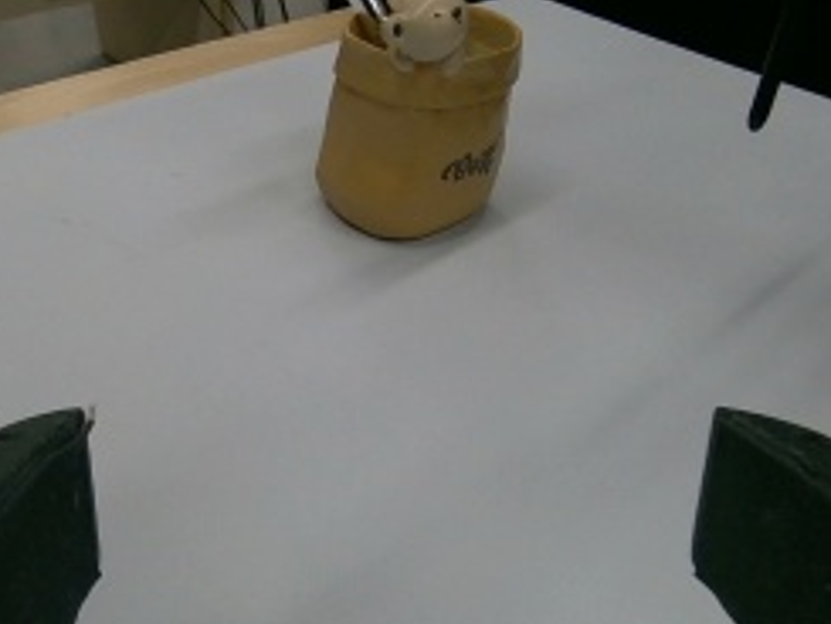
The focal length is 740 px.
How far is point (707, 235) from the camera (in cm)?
34.2
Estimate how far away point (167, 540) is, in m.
0.214
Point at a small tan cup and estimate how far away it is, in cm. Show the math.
Location: (412, 150)
Endpoints: (329, 103), (502, 135)
Apparent span = √((502 - 329)² + (135 - 103)²) = 176 px
Physical span ≈ 7.5 cm
Depth = focal length × physical span / apparent span = 740 × 7.5 / 176 = 31.5 cm
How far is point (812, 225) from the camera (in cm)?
35.1
